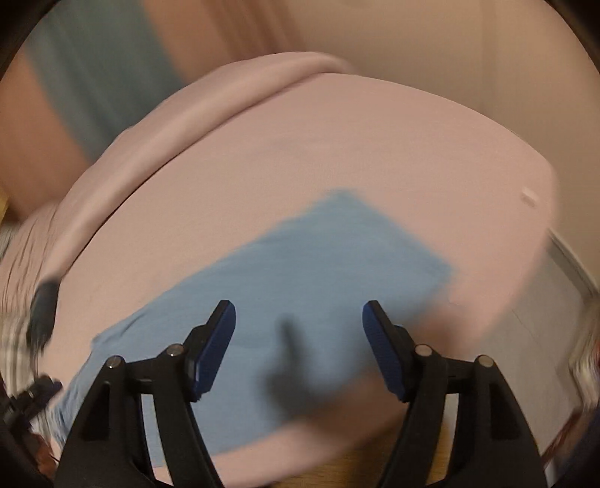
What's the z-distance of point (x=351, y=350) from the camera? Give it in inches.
5
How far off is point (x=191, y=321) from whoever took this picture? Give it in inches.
8
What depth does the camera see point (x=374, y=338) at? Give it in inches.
4
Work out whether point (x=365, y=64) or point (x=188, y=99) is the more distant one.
point (x=365, y=64)
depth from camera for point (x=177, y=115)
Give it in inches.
18
